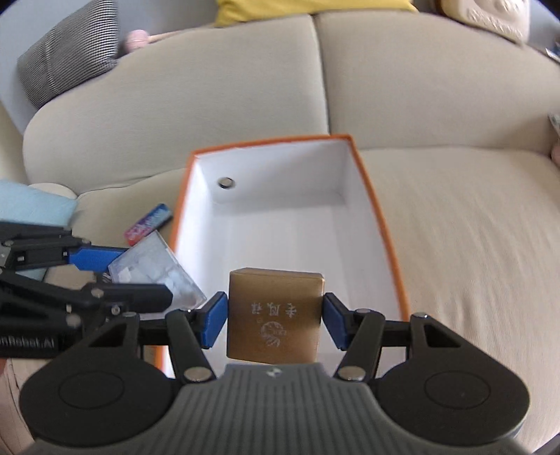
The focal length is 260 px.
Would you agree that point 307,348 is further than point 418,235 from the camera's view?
No

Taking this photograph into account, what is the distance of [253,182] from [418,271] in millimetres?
287

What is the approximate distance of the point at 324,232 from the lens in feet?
1.298

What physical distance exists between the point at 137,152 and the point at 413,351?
627mm

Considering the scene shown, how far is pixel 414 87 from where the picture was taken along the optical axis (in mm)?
381

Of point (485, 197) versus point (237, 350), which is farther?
point (485, 197)

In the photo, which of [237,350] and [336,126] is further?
[336,126]

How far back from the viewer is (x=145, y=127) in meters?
0.473

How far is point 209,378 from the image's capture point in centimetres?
5.5

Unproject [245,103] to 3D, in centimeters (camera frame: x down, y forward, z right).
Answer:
(-25.5, 43.6, -7.2)

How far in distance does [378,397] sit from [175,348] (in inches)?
2.23

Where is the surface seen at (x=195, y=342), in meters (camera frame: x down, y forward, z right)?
(0.031, 0.072, -0.027)

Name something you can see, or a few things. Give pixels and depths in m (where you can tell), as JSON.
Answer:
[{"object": "small round fitting", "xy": [226, 183], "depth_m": 0.393}, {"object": "sofa", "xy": [473, 228], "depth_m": 0.385}, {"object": "orange box", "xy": [380, 217]}, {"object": "gold box", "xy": [275, 312], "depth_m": 0.126}]

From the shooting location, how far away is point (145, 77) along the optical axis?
1.361 ft

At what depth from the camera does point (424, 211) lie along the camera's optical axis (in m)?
0.416

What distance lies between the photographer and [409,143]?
447mm

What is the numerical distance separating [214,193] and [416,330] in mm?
387

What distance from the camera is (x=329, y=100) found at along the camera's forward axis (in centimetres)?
42.5
